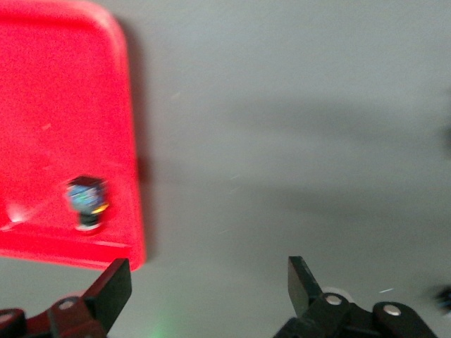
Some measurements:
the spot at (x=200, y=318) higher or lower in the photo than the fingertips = Lower.
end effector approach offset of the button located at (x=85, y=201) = 7in.
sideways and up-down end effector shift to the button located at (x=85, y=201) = Left by 7in; up by 0in.
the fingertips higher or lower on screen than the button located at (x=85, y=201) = Lower.
